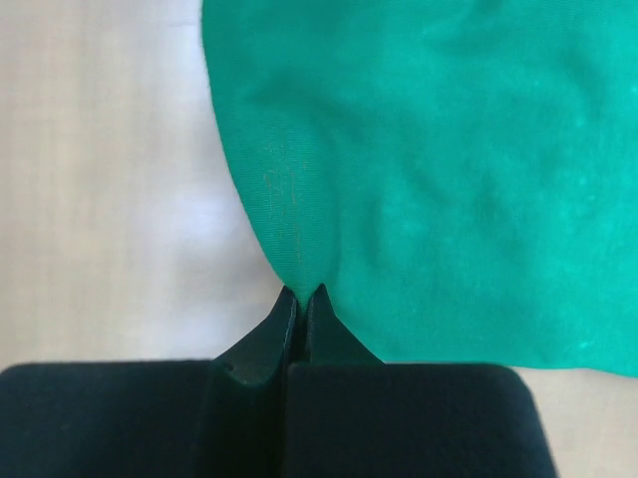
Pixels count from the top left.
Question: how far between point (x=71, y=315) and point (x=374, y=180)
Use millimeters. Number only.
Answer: 139

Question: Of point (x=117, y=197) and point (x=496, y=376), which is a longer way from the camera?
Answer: point (x=117, y=197)

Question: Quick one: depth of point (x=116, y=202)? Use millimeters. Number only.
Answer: 157

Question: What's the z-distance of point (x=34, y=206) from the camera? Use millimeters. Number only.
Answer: 157

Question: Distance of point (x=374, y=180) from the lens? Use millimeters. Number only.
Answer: 153

